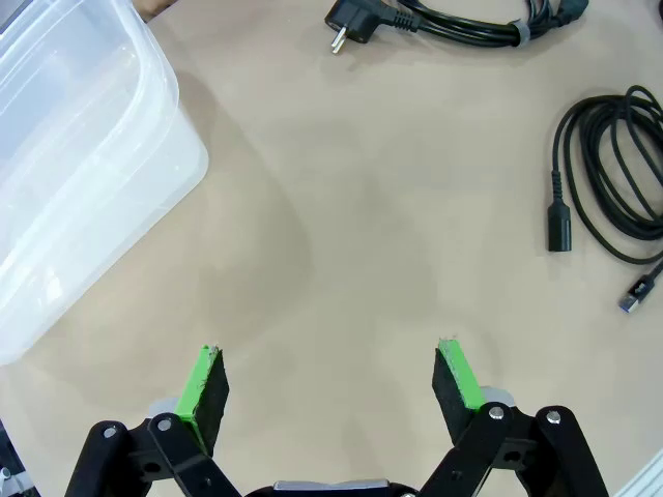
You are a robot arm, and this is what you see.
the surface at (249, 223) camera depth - 25.7cm.
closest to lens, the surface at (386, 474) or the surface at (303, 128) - The surface at (386, 474).
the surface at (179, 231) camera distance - 26.3cm.
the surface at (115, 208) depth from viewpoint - 20.7cm.
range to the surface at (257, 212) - 25.7cm.
